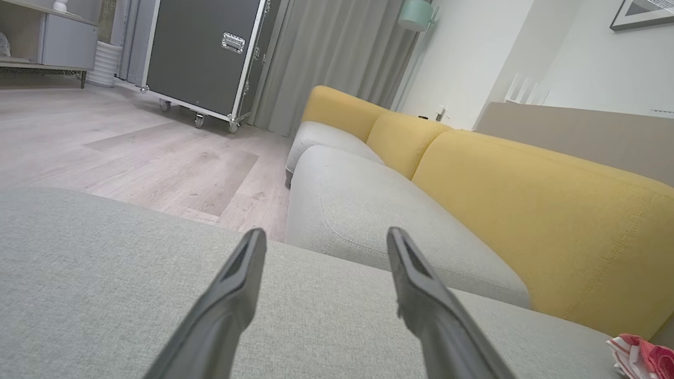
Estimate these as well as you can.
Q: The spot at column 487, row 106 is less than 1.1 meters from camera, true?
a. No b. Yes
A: a. No
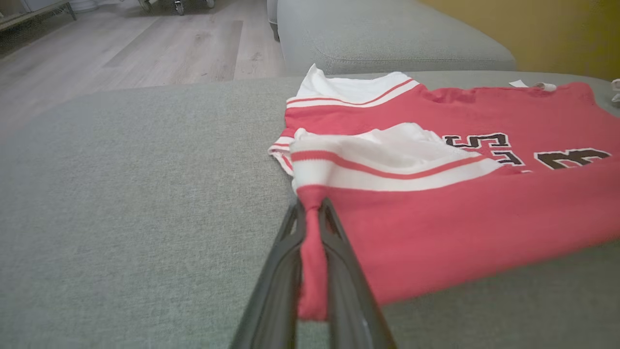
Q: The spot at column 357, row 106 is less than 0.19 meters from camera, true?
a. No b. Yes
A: a. No
